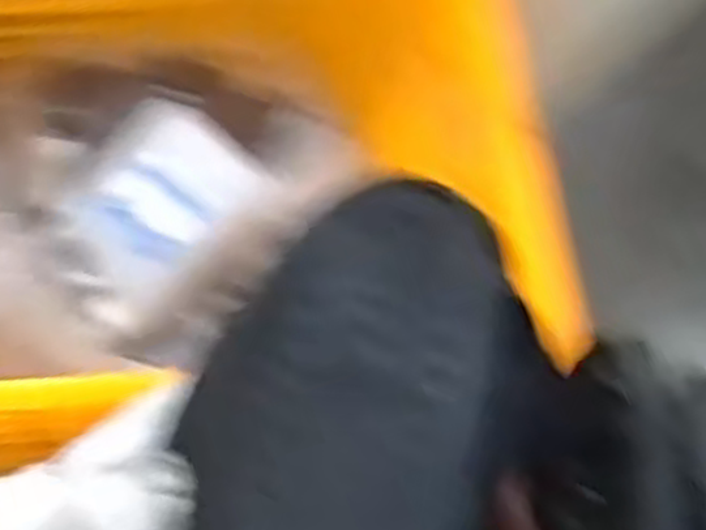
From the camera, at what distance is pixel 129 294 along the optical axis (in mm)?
840

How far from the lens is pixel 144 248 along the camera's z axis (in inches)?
32.97

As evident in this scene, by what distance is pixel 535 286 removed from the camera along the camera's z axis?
0.726 metres

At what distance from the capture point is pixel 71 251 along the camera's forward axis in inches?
36.53

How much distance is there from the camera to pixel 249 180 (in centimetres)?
85.2

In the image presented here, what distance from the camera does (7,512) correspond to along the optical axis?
0.330 meters

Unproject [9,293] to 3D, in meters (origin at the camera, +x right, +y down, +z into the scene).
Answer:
(-0.264, 0.023, 0.714)

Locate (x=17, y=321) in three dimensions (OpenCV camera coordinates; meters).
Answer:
(-0.258, 0.046, 0.716)

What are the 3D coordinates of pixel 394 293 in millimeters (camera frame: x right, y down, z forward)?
(9, 8, 299)

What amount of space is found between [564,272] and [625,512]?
40.7 centimetres

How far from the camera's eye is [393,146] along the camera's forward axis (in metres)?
0.838

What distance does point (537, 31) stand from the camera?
2.904ft

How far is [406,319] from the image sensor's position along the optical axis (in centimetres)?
30.1
